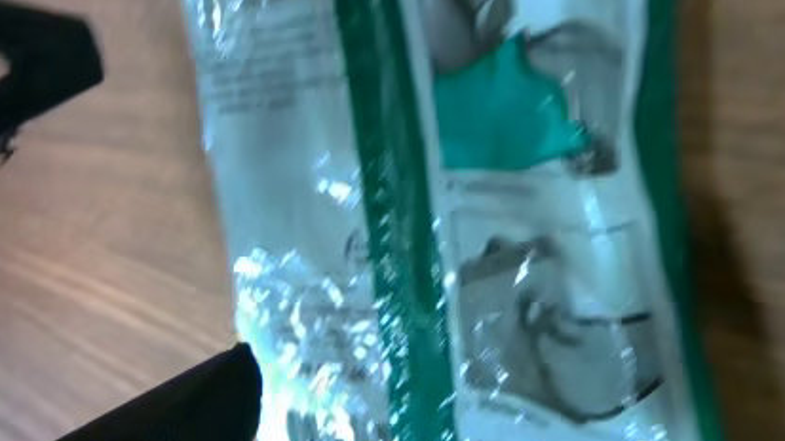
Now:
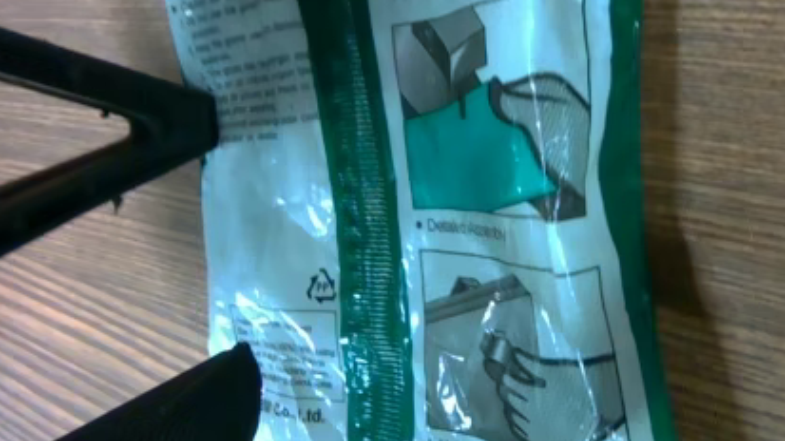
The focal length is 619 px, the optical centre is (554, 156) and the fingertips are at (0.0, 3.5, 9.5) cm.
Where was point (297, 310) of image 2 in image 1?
[335, 273]
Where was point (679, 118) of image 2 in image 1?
[721, 66]
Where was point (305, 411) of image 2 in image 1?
[348, 370]
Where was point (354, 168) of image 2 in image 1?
[380, 130]
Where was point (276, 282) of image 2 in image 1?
[309, 246]
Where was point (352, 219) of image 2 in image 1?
[379, 183]
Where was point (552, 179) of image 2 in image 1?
[583, 135]
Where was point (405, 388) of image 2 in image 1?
[442, 349]
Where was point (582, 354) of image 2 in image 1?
[618, 313]
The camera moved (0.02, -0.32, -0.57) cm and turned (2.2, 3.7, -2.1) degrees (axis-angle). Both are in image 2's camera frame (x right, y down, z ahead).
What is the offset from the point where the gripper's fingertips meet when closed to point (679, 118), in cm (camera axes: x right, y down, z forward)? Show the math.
Same point in image 1: (721, 66)
Lens distortion: small
With the camera's turn undone = (721, 66) rotated by (-2.2, -3.7, 2.1) degrees = (681, 97)
Disparity in y = 97 − 118 = -21 px
Pixels from centre = 97 − 156 = -59 px
Depth = (focal length × move down − pixels from centre × move ahead) / disparity = (619 × (-0.32) − (-59) × (-0.57)) / (-21) = (-198.08 − 33.63) / (-21) = -231.71 / (-21) = 11.0 cm
Right of the camera = (x − centre x) × depth / focal length = (679 − 554) × 11.0 / 619 = 2.2 cm
Down from the camera = (y − centre y) × depth / focal length = (118 − 156) × 11.0 / 619 = -0.7 cm
Offset = (right, down, depth) − fingertips = (2.2, -0.7, 11.0) − (0.0, 3.5, 9.5) = (2.2, -4.2, 1.5) cm
If I closed now, would that point be between the fingertips? no
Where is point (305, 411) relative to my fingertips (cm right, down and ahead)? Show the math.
Same point in image 1: (348, 370)
Lens distortion: small, but the point shifts too little to triangulate reliably
Depth by eye ≈ 15.0 cm
Right of the camera = (x − centre x) × depth / focal length = (305 − 554) × 15.0 / 619 = -6.0 cm
Down from the camera = (y − centre y) × depth / focal length = (411 − 156) × 15.0 / 619 = 6.2 cm
Offset = (right, down, depth) − fingertips = (-6.0, 6.2, 15.0) − (0.0, 3.5, 9.5) = (-6.0, 2.7, 5.5) cm
If I closed now, would that point be between the fingertips? no
